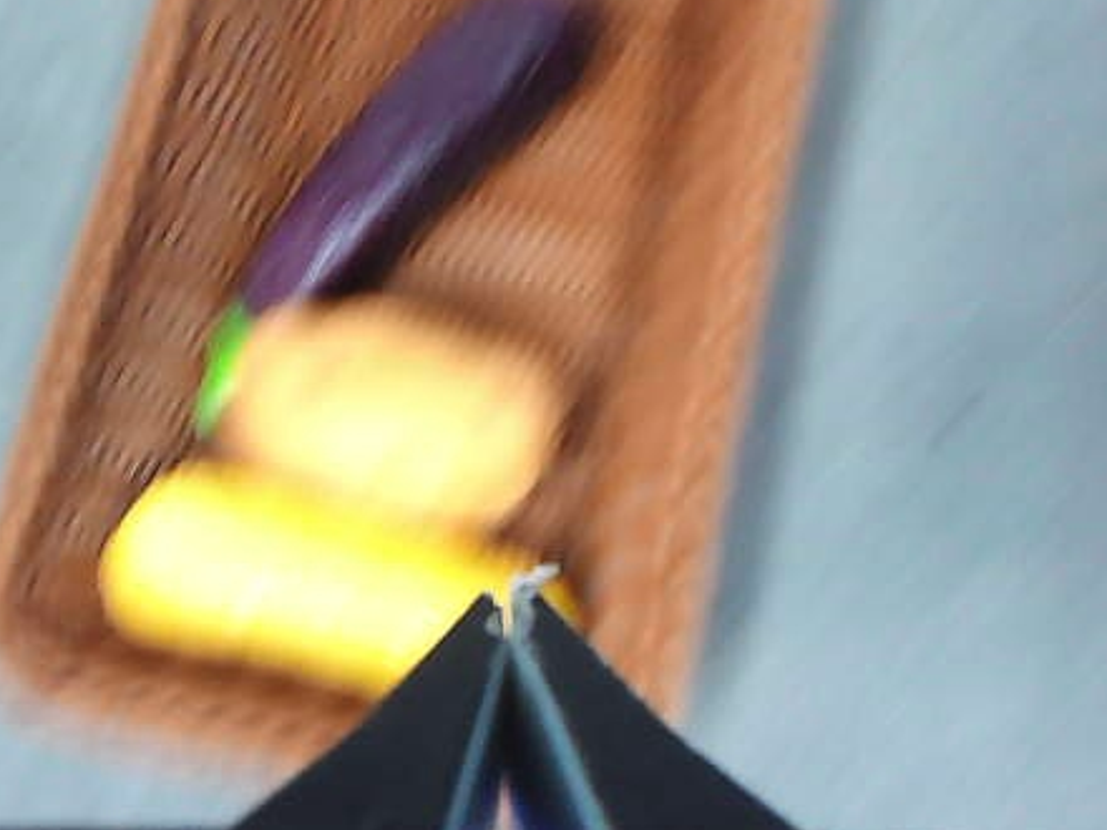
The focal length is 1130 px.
Relative to the orange-brown potato, the basket near (705, 99) is on the right in the image.
In the frame, the yellow corn cob relative to the basket near (705, 99) is on the left.
the location of the yellow corn cob near (290, 579) relative to the purple eggplant near (416, 142), in camera left/right, up/down, forward/back: 31 mm left, 126 mm down and 30 mm back
